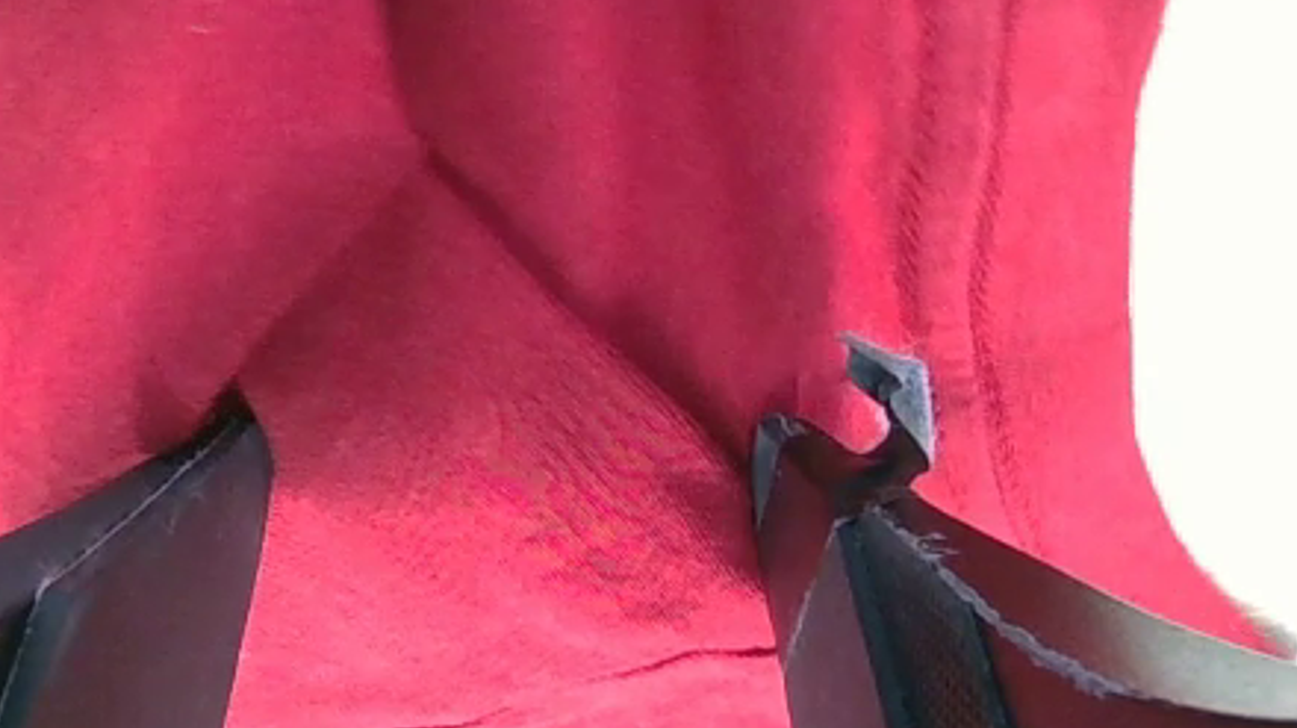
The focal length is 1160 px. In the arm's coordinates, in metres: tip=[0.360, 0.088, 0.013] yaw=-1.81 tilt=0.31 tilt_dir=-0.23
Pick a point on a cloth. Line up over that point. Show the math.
Cloth: at (458, 28)
Where the gripper would land: (504, 444)
Offset right in the image ≈ -0.005 m
Offset up in the image ≈ 0.053 m
Image right, in the arm's axes = (cos(yaw), sin(yaw)) = (cos(-1.81), sin(-1.81)) = (-0.237, -0.972)
Image up, in the arm's axes = (-sin(yaw), cos(yaw)) = (0.972, -0.237)
Move = offset right × image right + offset up × image up = -0.005 × (-0.237, -0.972) + 0.053 × (0.972, -0.237) = (0.053, -0.008) m
New position = tip + move = (0.360, 0.088) + (0.053, -0.008) = (0.413, 0.080) m
Length of the move = √(0.053² + (-0.008)²) = 0.054 m
Already lined up (within 0.02 m)? 0.054 ≥ 0.02, so no
